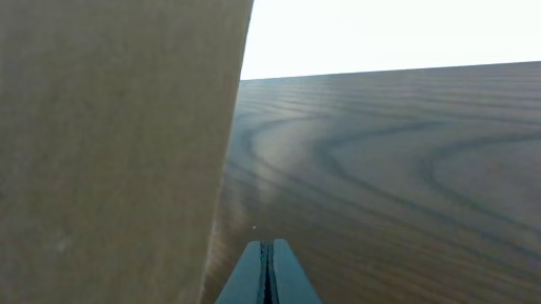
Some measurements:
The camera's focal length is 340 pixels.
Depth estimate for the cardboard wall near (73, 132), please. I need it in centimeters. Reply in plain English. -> The cardboard wall near (73, 132) sits 5.8 cm from the camera.
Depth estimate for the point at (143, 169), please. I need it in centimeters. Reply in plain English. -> The point at (143, 169) sits 6.5 cm from the camera.
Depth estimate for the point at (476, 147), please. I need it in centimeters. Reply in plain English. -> The point at (476, 147) sits 22.6 cm from the camera.
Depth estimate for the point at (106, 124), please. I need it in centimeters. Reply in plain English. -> The point at (106, 124) sits 6.1 cm from the camera.
